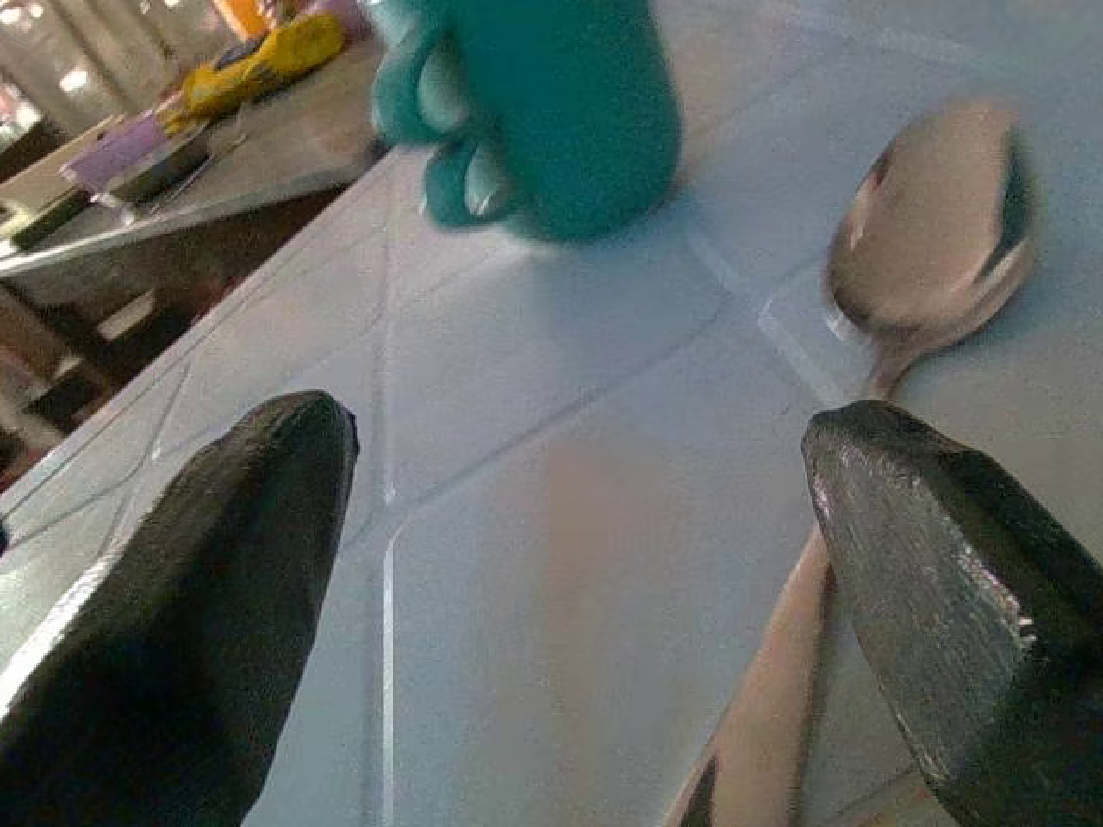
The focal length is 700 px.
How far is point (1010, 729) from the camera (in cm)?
6.0
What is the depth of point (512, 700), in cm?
12.5
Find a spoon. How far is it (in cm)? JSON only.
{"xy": [933, 248], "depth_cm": 14.4}
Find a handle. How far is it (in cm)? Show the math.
Location: (400, 121)
Edge pixels: (403, 36), (419, 142)
Apparent span = √((419 − 403)² + (142 − 36)²) = 107 px
Actual span ≈ 2.7 cm
Distance from the camera = focal length × actual span / apparent span = 700 × 2.7 / 107 = 17.7 cm
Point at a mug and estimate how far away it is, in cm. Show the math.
Location: (545, 99)
Edge pixels: (376, 120), (678, 120)
Apparent span = 678 − 376 = 302 px
Actual span ≈ 8.8 cm
Distance from the camera = focal length × actual span / apparent span = 700 × 8.8 / 302 = 20.4 cm
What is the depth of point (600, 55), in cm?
18.5
